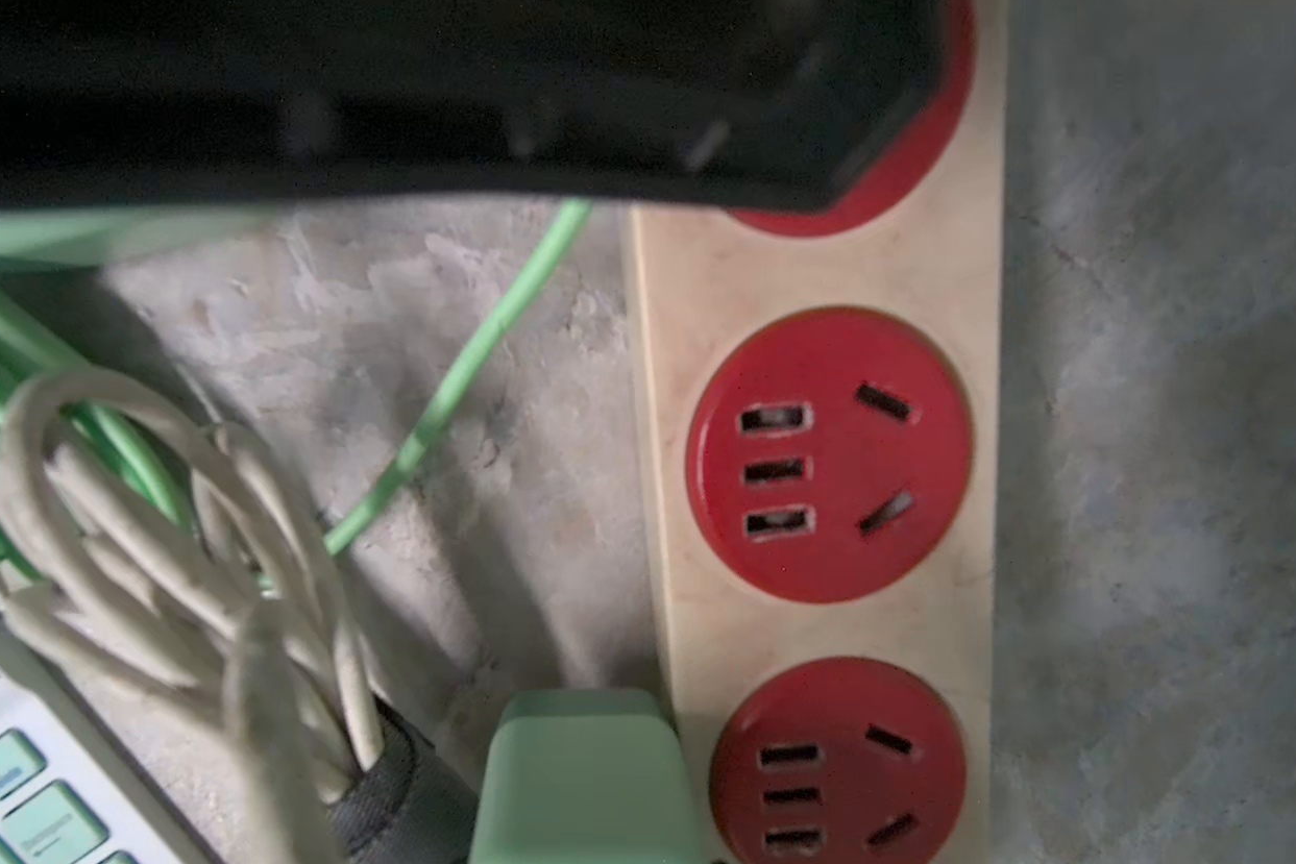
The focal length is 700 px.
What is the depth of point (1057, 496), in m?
0.12
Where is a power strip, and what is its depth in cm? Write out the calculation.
Position in the image: (826, 631)
Edge pixels: (643, 472), (997, 479)
Span in pixels = sqrt((997 - 643)^2 + (479 - 472)^2) = 354 px
Physical span ≈ 4.6 cm
Depth = focal length * physical span / span in pixels = 700 * 4.6 / 354 = 9.1 cm
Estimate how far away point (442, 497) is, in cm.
12.4
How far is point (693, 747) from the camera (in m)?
0.10
